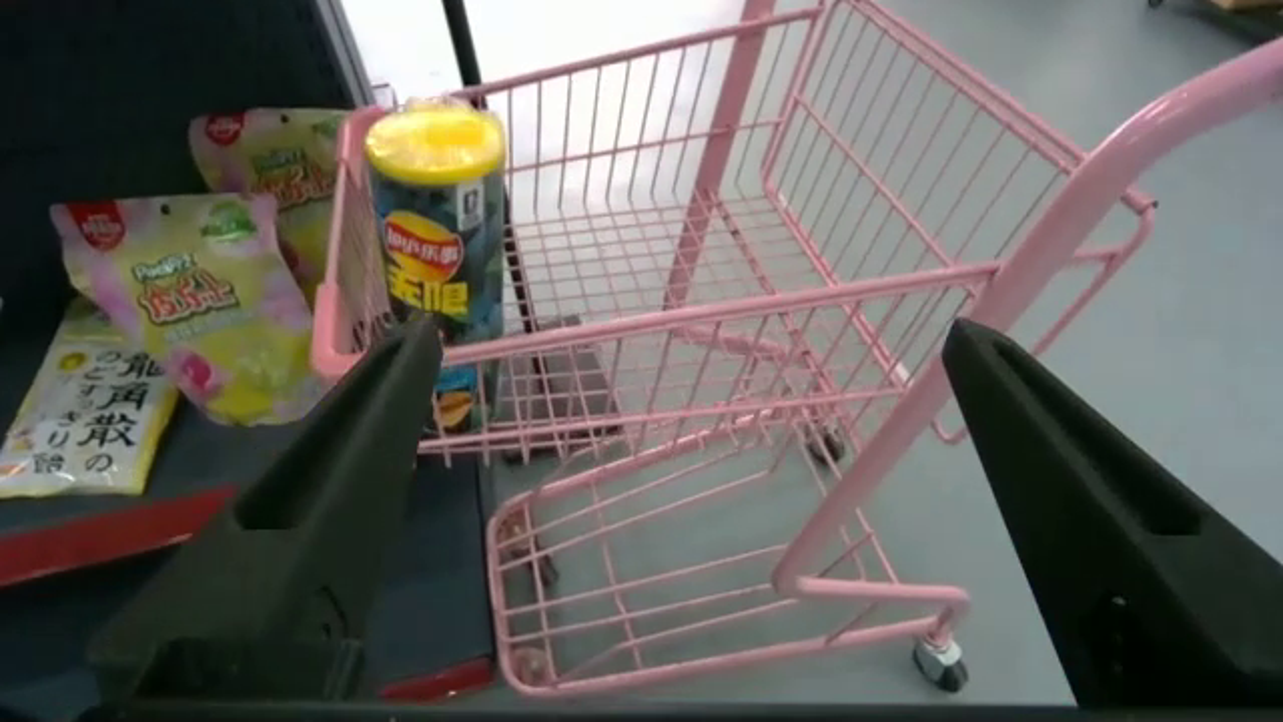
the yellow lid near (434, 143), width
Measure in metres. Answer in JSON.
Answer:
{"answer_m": 0.065}
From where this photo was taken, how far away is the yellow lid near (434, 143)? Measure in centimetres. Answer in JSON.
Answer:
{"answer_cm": 31.6}
